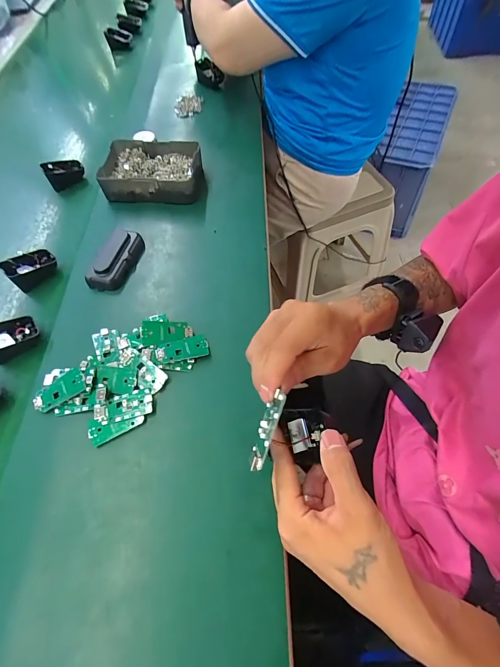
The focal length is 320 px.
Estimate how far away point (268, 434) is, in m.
0.244
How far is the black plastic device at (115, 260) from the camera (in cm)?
48.2
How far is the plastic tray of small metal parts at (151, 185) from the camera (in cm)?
57.1
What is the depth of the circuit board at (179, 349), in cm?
40.5
